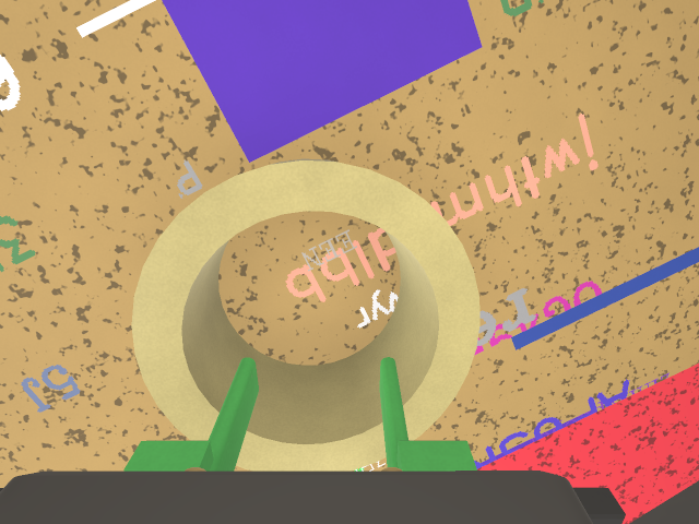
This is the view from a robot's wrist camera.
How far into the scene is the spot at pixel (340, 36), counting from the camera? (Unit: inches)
Roughly 5.3 inches.

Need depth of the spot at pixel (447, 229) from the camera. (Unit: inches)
Roughly 4.2 inches.

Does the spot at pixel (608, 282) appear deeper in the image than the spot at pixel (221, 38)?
Yes.

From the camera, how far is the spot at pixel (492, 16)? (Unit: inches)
Roughly 5.4 inches.

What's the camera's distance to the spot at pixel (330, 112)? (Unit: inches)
Roughly 5.5 inches.

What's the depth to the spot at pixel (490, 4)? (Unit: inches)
Roughly 5.4 inches.

